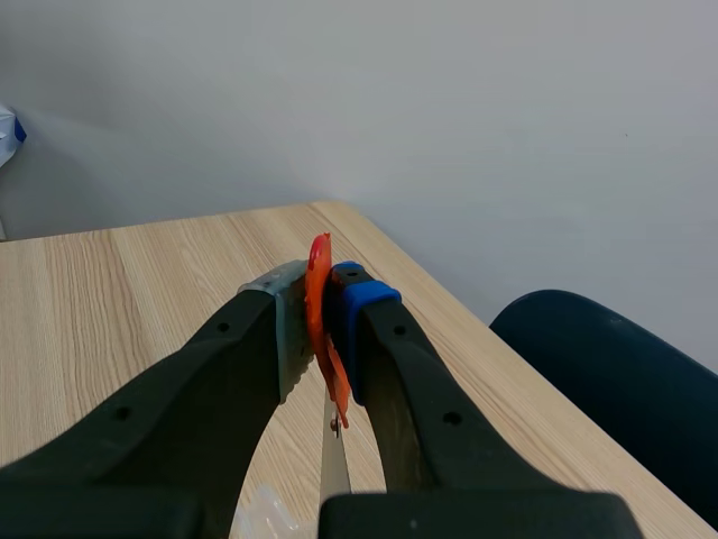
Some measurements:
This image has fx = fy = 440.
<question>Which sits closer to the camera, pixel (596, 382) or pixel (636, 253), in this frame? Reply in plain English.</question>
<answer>Pixel (596, 382) sits closer.</answer>
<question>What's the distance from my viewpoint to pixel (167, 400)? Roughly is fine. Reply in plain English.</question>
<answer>Roughly 7 cm from the viewpoint.</answer>
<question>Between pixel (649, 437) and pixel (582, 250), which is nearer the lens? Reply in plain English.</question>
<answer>It looks like pixel (649, 437) is nearer.</answer>
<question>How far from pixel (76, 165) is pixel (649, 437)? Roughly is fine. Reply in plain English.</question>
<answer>Close to 97 cm.</answer>
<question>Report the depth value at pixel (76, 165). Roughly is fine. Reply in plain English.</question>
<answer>It's about 78 cm away.</answer>
